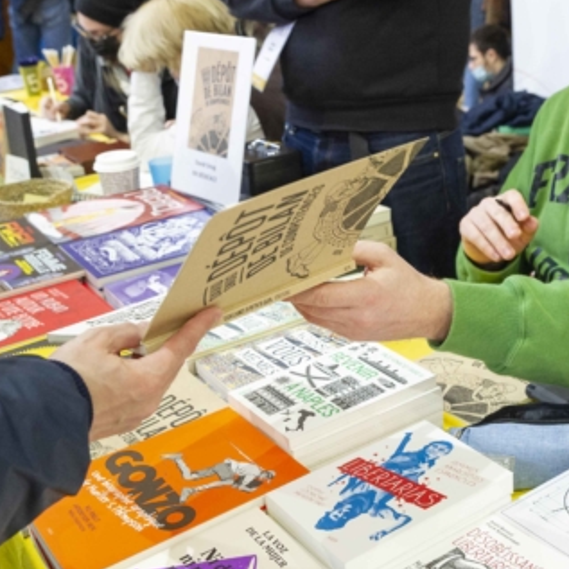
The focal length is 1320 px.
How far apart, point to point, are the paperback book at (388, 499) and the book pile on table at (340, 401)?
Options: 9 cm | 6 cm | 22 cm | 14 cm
14 cm
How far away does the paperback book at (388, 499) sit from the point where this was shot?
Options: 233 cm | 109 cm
109 cm
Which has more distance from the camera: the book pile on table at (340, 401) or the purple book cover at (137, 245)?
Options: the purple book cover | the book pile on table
the purple book cover
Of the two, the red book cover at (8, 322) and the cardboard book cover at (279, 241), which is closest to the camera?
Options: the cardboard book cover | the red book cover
the cardboard book cover
